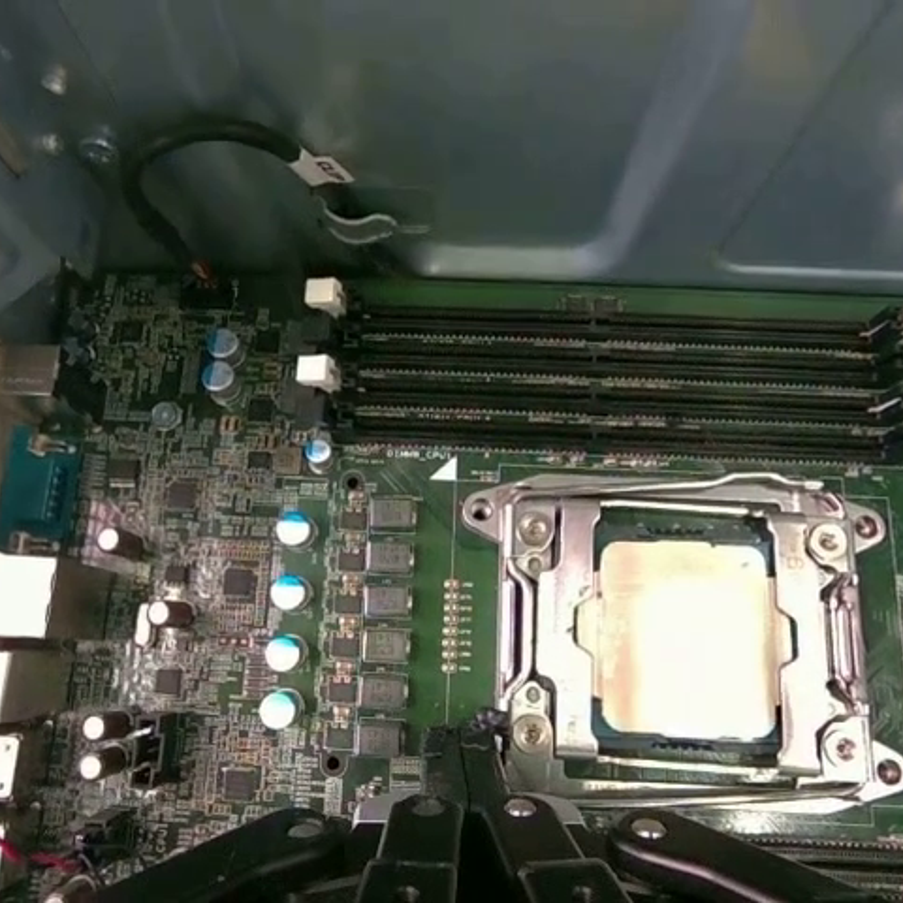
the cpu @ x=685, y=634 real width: 5 cm
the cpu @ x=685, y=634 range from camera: 17 cm
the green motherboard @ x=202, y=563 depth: 19 cm
